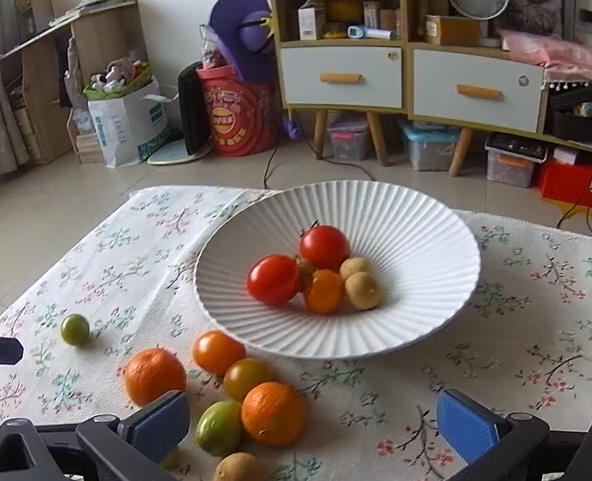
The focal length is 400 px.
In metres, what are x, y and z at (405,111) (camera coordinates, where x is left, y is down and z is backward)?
(-0.312, -0.383, -1.109)

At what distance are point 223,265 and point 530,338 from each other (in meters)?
0.245

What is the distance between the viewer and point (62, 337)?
11.81 inches

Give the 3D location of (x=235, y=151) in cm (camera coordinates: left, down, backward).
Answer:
(21.9, -32.9, -144.7)

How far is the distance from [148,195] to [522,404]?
49.4 cm

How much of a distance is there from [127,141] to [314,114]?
78.8 cm

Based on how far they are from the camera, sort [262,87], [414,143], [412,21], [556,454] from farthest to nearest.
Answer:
[262,87] > [414,143] > [412,21] > [556,454]

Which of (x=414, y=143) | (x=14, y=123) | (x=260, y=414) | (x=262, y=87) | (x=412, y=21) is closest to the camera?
(x=260, y=414)

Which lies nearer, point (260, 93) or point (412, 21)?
point (412, 21)

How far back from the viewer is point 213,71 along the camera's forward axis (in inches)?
51.16

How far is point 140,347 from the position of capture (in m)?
0.296

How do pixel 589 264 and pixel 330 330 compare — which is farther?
pixel 589 264

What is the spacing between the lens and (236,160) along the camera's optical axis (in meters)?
1.435

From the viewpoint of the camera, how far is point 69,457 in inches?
2.57

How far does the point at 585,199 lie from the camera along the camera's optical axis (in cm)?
98.0

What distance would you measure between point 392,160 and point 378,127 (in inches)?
5.34

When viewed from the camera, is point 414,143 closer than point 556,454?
No

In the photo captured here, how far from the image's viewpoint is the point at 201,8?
1.398 meters

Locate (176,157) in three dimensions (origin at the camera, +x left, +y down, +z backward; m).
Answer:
(0.462, -0.333, -1.509)

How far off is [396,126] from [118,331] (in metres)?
1.130

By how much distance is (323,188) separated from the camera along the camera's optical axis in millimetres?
383

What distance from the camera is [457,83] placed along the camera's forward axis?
0.990 m

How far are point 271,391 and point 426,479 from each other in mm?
102
